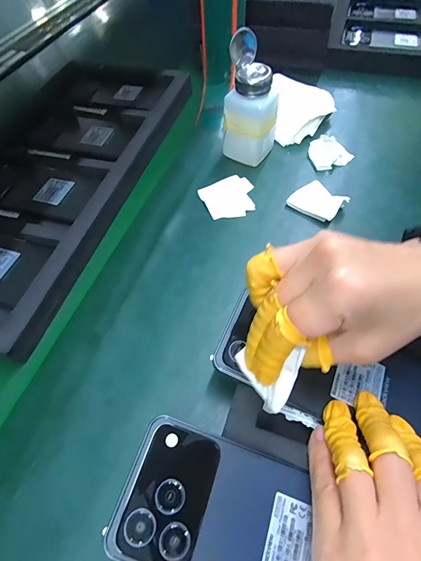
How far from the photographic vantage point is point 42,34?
26.36 inches

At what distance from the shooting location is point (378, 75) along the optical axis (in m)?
0.529

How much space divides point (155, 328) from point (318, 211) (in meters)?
0.218

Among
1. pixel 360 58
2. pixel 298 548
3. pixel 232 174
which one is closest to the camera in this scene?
pixel 298 548

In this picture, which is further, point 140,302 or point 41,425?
point 140,302

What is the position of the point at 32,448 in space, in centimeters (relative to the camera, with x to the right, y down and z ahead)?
(-13.8, 13.1, 25.9)

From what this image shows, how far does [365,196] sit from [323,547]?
34.5 cm

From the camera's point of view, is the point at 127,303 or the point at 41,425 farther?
the point at 127,303

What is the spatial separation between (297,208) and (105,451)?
0.305 metres

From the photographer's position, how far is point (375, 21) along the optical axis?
0.595 meters

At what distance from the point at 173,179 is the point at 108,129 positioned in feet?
0.455

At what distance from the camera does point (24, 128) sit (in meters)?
0.481

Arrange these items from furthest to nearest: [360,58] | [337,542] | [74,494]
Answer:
[360,58] → [74,494] → [337,542]

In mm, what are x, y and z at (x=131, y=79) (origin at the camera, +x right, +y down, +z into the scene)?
(-124, -318, 529)

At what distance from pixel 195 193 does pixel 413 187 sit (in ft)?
0.857

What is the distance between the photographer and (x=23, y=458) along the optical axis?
256 mm

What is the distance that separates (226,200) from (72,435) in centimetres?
28.1

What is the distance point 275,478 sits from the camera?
210mm

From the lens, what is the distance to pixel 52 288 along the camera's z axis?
1.052 ft

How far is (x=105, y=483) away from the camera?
0.244 metres

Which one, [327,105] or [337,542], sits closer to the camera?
[337,542]

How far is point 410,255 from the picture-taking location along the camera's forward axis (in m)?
0.196

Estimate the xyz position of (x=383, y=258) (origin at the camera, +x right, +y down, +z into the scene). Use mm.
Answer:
(97, -12, 188)
